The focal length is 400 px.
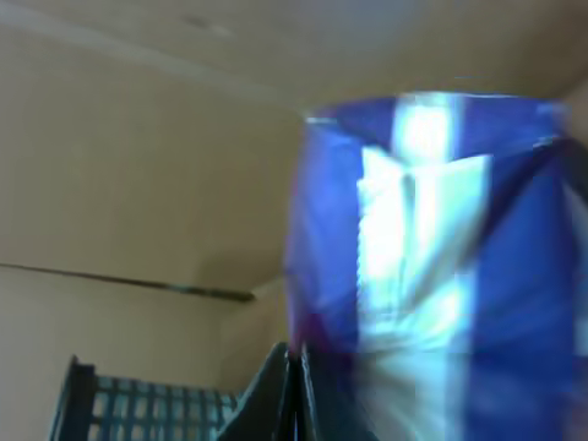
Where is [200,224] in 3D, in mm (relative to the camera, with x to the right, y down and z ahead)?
(-115, 5, 487)

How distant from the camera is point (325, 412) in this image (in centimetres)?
6.2

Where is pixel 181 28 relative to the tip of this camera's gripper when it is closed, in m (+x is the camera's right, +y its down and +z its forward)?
(-0.065, -0.146, 0.135)

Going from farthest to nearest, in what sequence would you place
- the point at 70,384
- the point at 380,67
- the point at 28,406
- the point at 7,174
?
1. the point at 28,406
2. the point at 70,384
3. the point at 7,174
4. the point at 380,67

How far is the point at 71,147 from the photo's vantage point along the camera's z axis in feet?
1.13

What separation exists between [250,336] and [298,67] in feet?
1.82

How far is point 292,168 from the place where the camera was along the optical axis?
0.36m

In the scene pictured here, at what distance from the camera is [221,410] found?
55.3 cm

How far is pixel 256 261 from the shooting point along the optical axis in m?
0.60

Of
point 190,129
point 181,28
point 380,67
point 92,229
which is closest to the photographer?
point 181,28

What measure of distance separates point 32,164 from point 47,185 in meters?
0.04

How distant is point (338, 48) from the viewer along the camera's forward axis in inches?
9.42

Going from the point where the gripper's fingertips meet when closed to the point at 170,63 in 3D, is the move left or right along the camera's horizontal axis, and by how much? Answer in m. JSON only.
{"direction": "left", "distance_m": 0.079}

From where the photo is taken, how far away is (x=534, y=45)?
9.12 inches

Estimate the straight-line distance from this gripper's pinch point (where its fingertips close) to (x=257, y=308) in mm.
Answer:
626

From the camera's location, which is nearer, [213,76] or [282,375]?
[282,375]

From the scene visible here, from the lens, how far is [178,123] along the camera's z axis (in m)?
0.31

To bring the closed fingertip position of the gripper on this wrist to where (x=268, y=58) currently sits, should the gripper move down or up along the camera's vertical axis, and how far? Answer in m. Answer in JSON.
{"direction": "up", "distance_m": 0.136}

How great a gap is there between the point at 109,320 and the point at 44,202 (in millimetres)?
415

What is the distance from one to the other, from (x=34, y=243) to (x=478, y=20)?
0.61 meters

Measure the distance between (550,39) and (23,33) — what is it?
1.023 ft

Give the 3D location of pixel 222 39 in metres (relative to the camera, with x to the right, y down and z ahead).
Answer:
(-0.043, -0.108, 0.236)

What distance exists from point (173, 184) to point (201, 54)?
0.17 m

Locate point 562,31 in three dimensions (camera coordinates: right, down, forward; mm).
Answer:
(152, -107, 222)

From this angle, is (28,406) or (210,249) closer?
(210,249)

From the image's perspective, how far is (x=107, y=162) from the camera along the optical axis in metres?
0.36

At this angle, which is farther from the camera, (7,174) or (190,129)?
(7,174)
